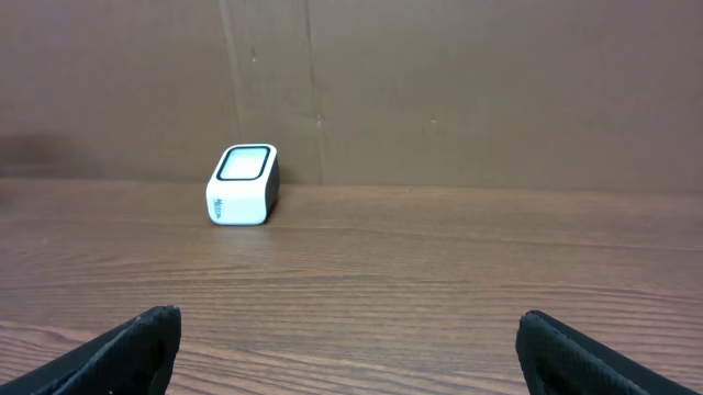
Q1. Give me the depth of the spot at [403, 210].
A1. Around 54.6 cm

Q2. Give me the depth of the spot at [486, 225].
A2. Around 48.9 cm

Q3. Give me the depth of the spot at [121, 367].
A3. Around 7.3 cm

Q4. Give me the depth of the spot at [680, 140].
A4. Around 51.0 cm

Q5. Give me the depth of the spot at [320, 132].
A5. Around 61.3 cm

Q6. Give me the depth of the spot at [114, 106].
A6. Around 67.7 cm

